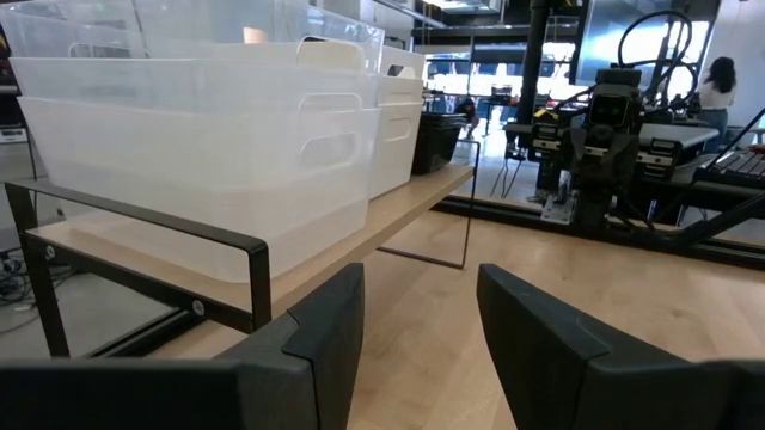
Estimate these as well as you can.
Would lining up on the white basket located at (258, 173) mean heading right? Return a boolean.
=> False
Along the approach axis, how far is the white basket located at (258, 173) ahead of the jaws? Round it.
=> Roughly 0.07 metres
